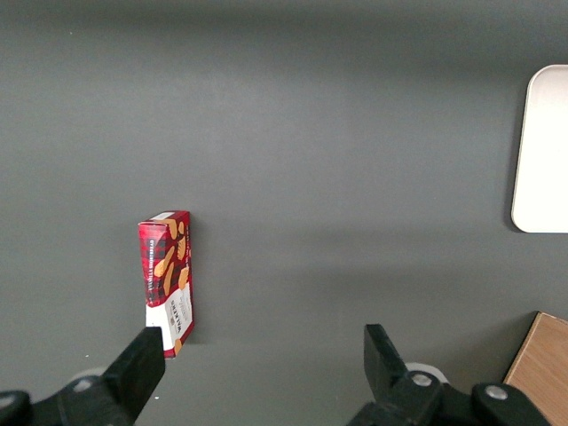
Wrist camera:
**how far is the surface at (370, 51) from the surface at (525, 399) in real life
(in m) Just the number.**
0.515

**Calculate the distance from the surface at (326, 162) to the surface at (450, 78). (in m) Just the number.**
0.224

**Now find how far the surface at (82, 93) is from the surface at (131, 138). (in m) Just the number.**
0.096

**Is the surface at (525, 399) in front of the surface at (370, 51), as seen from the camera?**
yep

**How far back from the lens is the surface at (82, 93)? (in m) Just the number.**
0.514

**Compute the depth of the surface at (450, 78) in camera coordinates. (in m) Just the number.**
0.515

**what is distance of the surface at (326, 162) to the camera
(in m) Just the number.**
0.534

